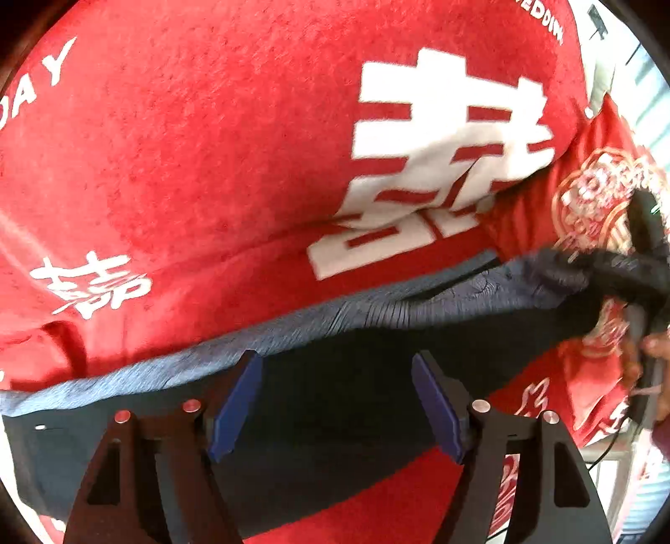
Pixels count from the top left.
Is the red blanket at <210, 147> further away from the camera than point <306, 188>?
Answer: no
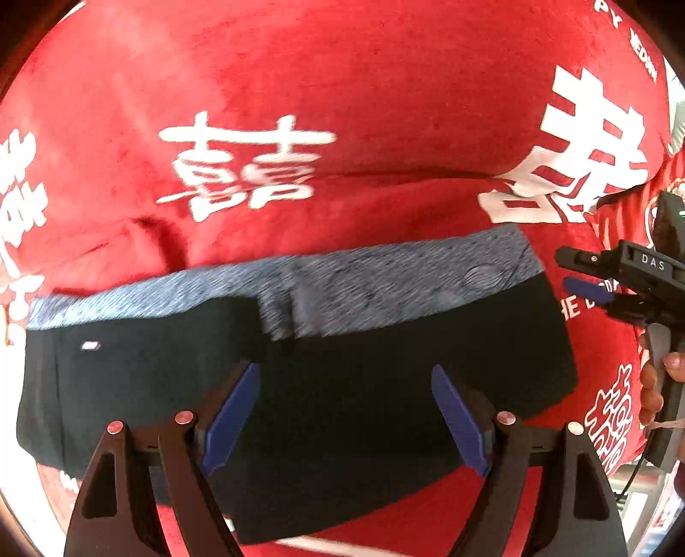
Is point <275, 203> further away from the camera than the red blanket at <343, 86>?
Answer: yes
